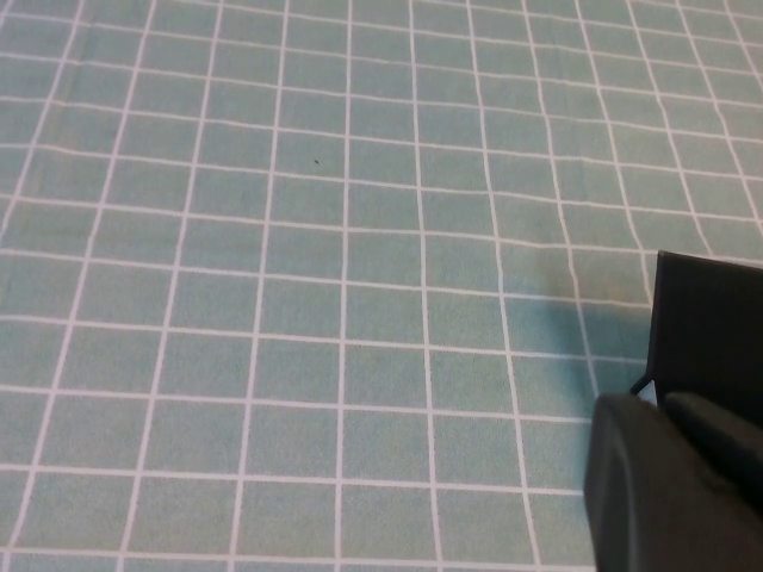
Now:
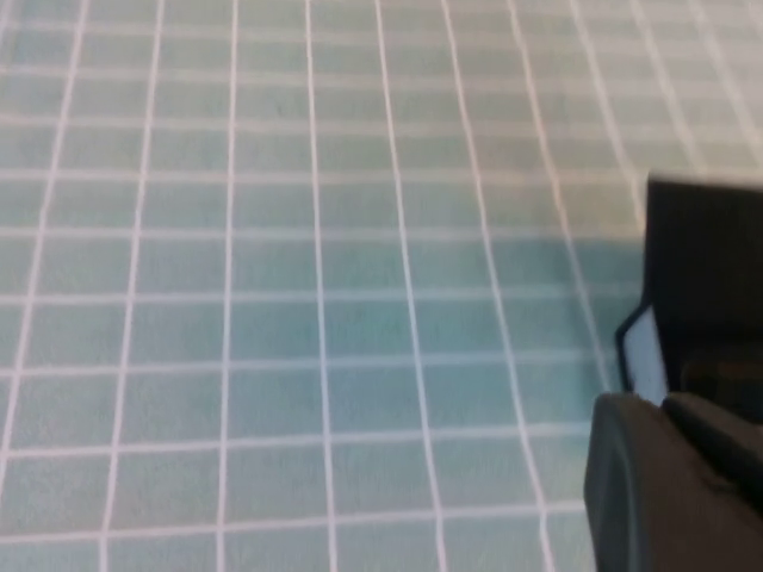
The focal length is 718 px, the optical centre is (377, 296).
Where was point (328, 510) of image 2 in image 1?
[335, 551]
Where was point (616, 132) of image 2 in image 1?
[632, 209]
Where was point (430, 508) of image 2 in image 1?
[433, 558]
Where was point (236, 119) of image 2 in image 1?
[276, 169]
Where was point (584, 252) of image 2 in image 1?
[594, 319]
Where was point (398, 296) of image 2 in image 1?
[416, 347]
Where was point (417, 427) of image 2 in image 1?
[425, 477]
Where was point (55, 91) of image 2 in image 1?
[109, 129]
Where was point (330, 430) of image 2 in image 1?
[343, 473]
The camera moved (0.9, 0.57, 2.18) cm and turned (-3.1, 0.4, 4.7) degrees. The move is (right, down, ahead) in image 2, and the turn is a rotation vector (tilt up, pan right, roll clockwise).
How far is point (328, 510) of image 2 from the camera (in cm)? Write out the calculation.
Match in image 1: (335, 551)
Lens distortion: small
Corrected for the turn = (335, 551) rotated by (3.1, -0.4, -4.7) degrees = (350, 511)
Disparity in x = 350 − 328 = 22 px
Pixels from centre = 350 − 377 = -27 px
Depth = (focal length × move right − pixels from centre × move ahead) / disparity = (718 × 0.9 − (-27) × 2.18) / 22 = (646.2 − (-58.86)) / 22 = 705.06 / 22 = 32.0 cm
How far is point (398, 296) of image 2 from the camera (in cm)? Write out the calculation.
Match in image 1: (416, 347)
Lens distortion: small
Corrected for the turn = (416, 347) rotated by (3.1, -0.4, -4.7) degrees = (413, 305)
Disparity in x = 413 − 398 = 15 px
Pixels from centre = 413 − 377 = 36 px
Depth = (focal length × move right − pixels from centre × move ahead) / disparity = (718 × 0.9 − 36 × 2.18) / 15 = (646.2 − 78.48) / 15 = 567.72 / 15 = 37.8 cm
